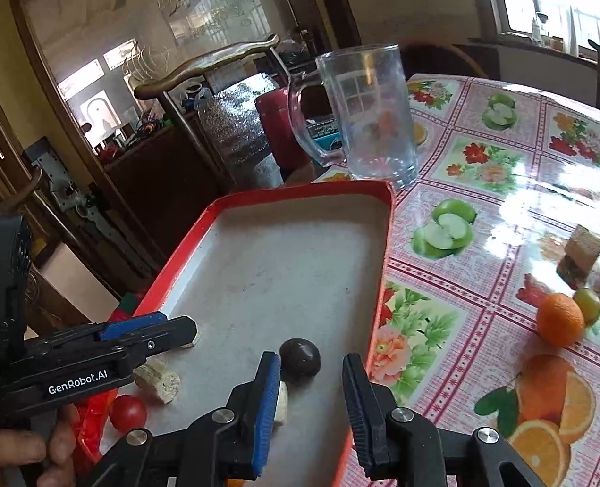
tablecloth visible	Y.
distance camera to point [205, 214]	322 mm.
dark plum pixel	[299, 359]
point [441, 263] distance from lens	205 mm.
